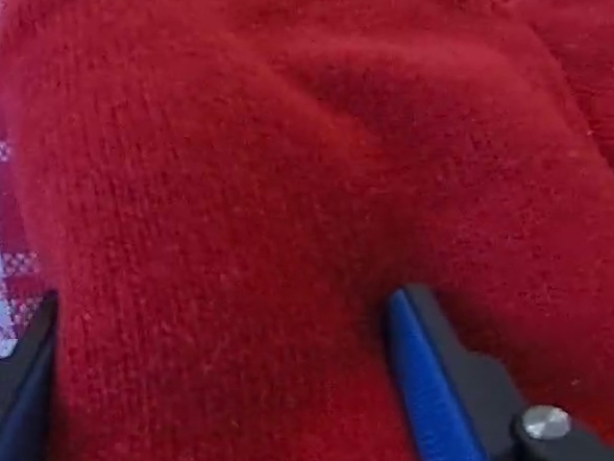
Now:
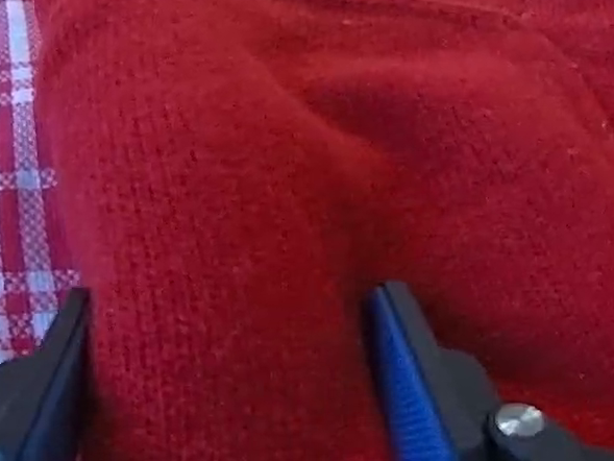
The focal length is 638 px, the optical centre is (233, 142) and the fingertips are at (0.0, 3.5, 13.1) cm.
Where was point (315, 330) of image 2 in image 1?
[306, 334]
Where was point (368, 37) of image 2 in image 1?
[350, 11]
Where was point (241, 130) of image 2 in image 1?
[223, 125]
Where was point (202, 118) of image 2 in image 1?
[182, 110]
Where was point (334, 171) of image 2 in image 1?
[324, 158]
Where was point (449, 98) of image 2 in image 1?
[446, 81]
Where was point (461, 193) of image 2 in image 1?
[460, 186]
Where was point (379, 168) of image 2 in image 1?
[373, 150]
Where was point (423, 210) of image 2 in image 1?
[422, 198]
